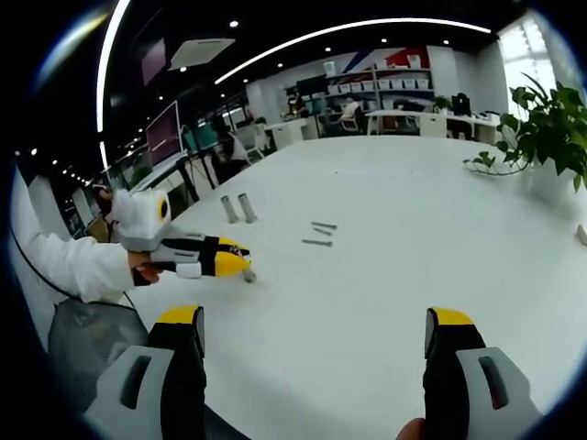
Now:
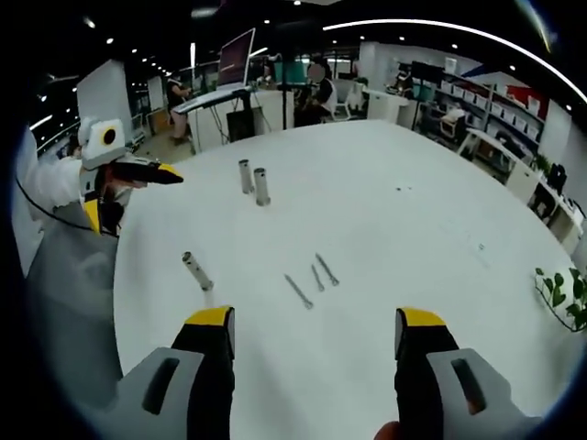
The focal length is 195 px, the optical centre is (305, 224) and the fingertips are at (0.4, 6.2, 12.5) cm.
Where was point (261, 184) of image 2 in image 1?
[247, 205]
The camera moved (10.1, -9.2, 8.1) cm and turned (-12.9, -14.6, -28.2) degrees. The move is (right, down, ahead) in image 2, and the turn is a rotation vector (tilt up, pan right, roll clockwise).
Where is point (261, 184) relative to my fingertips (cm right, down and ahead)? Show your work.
Same point in image 1: (247, 205)
Lens distortion: small
Corrected for the turn = (247, 205) rotated by (12.9, 14.6, 28.2) degrees = (322, 148)
Disparity in x = 322 - 261 = 61 px
Pixels from centre = 322 - 305 = 17 px
Depth = (focal length × move right - pixels from centre × move ahead) / disparity = (195 × 10.1 - 17 × 8.1) / 61 = (1969.5 - 137.7) / 61 = 1831.8 / 61 = 30.0 cm
Right of the camera ≈ -7.0 cm
Down from the camera ≈ -6.4 cm
From the fingertips = (right, down, depth) - fingertips = (-7.0, -6.4, 30.0) - (0.4, 6.2, 12.5) = (-7.4, -12.6, 17.5) cm
Between the fingers? no
